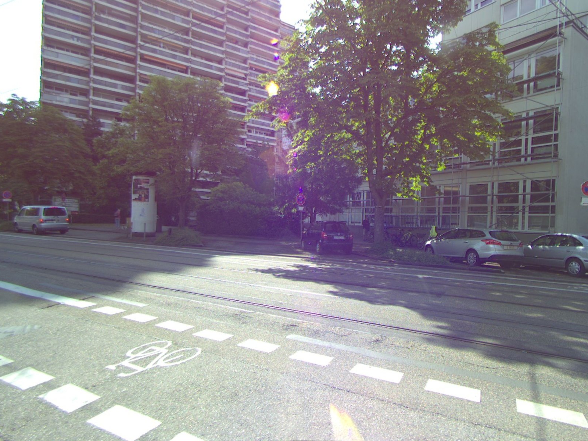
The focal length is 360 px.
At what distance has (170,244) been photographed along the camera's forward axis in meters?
17.9

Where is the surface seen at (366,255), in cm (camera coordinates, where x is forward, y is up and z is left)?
(1462, -137, -298)

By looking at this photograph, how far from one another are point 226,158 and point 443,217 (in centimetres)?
1474

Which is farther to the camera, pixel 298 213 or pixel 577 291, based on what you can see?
pixel 298 213

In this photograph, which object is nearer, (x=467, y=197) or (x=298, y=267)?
(x=298, y=267)

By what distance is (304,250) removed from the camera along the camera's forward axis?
16383 millimetres

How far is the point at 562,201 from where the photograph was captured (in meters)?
18.7

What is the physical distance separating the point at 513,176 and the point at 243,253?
16.4 m

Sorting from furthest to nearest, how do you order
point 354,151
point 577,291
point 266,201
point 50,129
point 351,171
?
point 50,129 → point 266,201 → point 351,171 → point 354,151 → point 577,291

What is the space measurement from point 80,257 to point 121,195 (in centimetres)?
3747

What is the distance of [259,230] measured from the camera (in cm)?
2566

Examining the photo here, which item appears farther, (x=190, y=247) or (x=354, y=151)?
(x=354, y=151)

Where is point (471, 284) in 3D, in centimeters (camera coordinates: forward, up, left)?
(800, -139, -400)

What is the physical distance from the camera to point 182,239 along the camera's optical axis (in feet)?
63.0

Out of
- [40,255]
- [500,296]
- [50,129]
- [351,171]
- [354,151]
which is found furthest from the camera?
[50,129]

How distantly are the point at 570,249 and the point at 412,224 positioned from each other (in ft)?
47.8

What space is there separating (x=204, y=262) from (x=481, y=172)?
18743 mm

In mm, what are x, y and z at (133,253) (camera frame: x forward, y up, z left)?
(12755, -1093, 5558)

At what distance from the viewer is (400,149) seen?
1619cm

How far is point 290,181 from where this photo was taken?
21984mm

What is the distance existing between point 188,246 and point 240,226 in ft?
30.9

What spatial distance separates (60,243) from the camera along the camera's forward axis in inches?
623

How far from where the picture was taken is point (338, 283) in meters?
7.63
